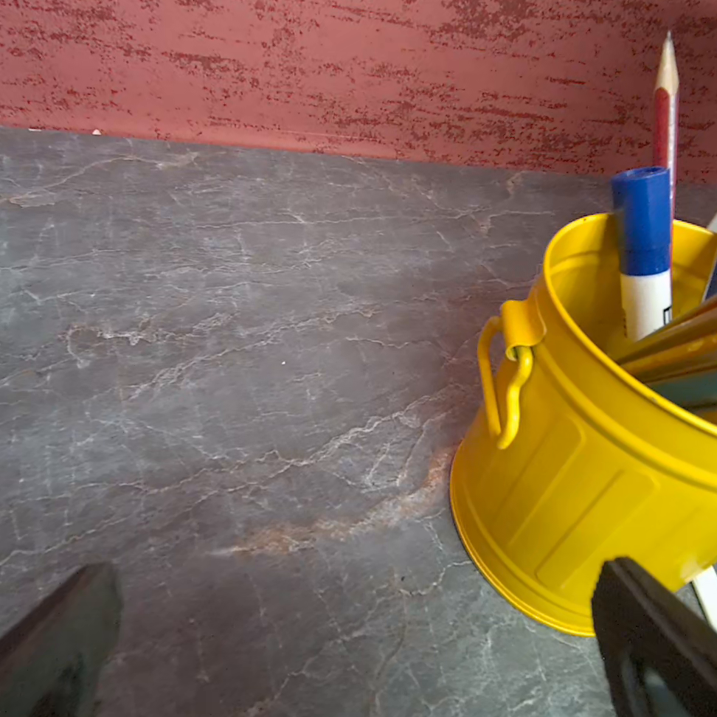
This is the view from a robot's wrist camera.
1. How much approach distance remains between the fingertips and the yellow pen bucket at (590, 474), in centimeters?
4.2 centimeters
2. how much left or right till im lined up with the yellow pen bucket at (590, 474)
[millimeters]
66 millimeters to the right
